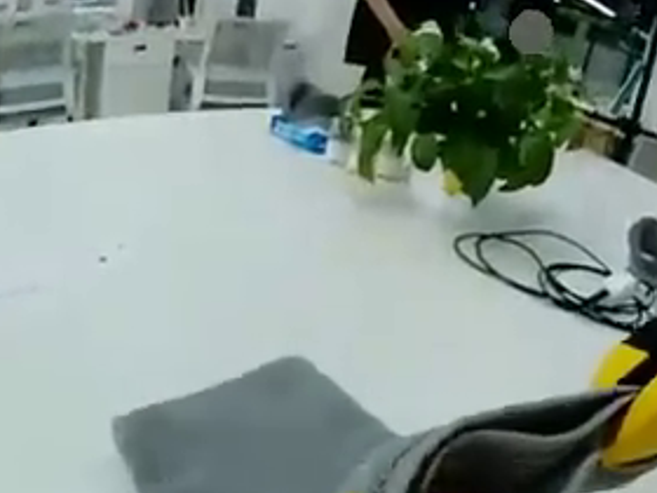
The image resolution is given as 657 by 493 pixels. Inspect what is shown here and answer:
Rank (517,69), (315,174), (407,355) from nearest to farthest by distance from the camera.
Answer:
(407,355) → (517,69) → (315,174)

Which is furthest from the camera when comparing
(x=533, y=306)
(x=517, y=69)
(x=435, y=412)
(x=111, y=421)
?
(x=517, y=69)

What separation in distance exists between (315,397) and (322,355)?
0.058 m

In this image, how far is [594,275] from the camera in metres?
0.698

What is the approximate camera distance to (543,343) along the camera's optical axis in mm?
519

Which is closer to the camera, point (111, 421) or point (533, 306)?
point (111, 421)

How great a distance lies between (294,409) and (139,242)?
12.35 inches

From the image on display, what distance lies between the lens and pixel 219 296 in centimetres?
51.0

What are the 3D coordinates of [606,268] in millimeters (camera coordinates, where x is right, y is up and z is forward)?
(449, -33, 718)

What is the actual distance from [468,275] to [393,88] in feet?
1.074

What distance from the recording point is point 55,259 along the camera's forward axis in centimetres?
52.0

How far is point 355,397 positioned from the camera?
0.410 m

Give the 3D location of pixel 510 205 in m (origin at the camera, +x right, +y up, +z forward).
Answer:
(0.350, 0.083, 0.919)

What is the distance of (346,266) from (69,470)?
0.400 metres

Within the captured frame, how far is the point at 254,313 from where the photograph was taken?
49.5 centimetres

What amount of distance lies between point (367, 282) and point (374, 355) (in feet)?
0.426

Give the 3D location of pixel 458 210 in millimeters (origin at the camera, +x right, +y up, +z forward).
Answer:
(224, 64, 842)

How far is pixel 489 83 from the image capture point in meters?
0.657

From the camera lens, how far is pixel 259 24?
2.675 metres

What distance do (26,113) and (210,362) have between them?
7.991 feet

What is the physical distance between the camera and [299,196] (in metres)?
0.779

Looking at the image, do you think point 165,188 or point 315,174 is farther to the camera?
point 315,174

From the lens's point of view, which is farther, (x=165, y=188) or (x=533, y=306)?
(x=165, y=188)
